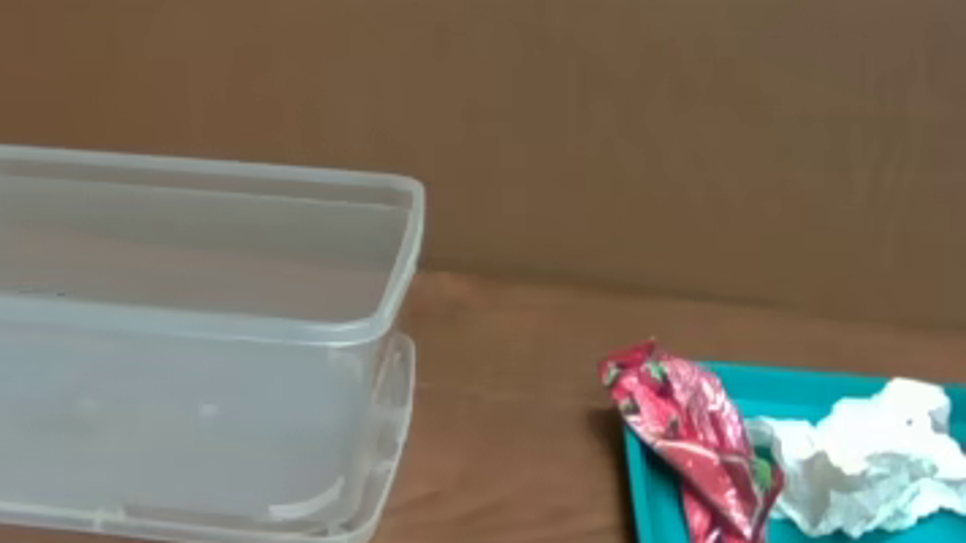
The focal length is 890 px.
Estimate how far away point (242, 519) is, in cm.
36.7
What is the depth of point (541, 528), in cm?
38.5
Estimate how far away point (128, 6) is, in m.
0.582
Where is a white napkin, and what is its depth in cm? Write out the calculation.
Position in the image: (875, 462)
Opposite edges: (850, 401), (884, 526)
Size in pixels = √((884 - 850)² + (526 - 401)²) = 130 px
Real size ≈ 5.6 cm
Distance from the camera = focal length × real size / size in pixels = 890 × 5.6 / 130 = 38.3 cm
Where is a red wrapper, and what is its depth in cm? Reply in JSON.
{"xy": [668, 395], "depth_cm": 43.3}
